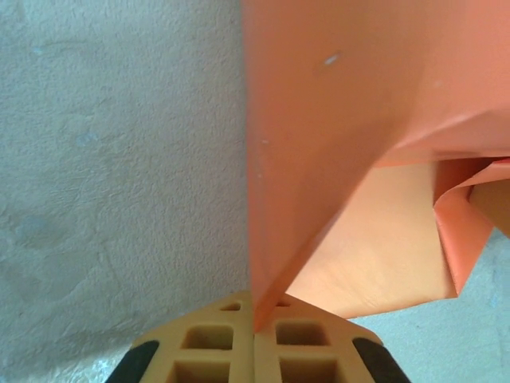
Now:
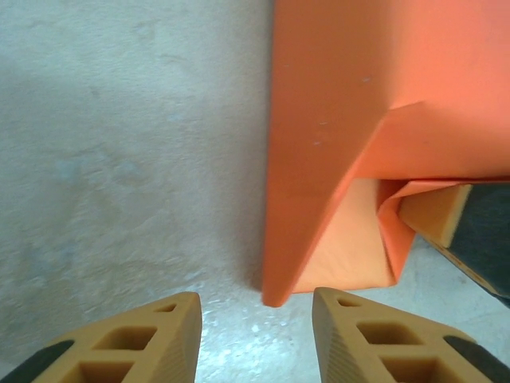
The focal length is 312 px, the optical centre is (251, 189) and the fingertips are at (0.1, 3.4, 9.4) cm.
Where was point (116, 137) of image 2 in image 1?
[5, 188]
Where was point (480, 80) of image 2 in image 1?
out of view
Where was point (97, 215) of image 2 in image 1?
[7, 292]
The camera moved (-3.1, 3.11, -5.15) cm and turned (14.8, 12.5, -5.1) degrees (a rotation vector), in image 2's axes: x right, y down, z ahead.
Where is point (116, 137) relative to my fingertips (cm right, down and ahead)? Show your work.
Match in image 1: (5, 188)
Lens distortion: small
Without the rotation = (5, 188) rotated by (-14.8, -12.5, 5.1) degrees = (-143, 248)
Disparity in x = -143 - 116 = -259 px
Pixels from centre = -143 - 251 = -394 px
Depth = (focal length × move right - pixels from centre × move ahead) / disparity = (312 × (-3.1) - (-394) × (-5.15)) / (-259) = (-967.2 - 2029.1) / (-259) = -2996.3 / (-259) = 11.6 cm
Right of the camera = (x - centre x) × depth / focal length = (116 - 251) × 11.6 / 312 = -5.0 cm
Down from the camera = (y - centre y) × depth / focal length = (137 - 189) × 11.6 / 312 = -1.9 cm
Offset = (right, down, depth) - fingertips = (-5.0, -1.9, 11.6) - (0.1, 3.4, 9.4) = (-5.1, -5.3, 2.2) cm
Between the fingers? no
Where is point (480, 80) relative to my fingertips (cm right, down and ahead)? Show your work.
Match in image 1: out of view, so can't triangulate
Estimated depth ≈ 9.7 cm
Right of the camera ≈ 7.3 cm
Down from the camera ≈ -3.5 cm
Offset = (right, down, depth) - fingertips = (7.3, -3.5, 9.7) - (0.1, 3.4, 9.4) = (7.2, -6.9, 0.3) cm
Between the fingers? no
